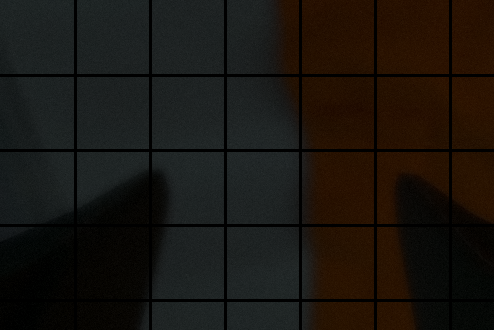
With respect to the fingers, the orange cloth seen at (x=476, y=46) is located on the right.
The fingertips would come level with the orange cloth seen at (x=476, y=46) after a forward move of 9cm.
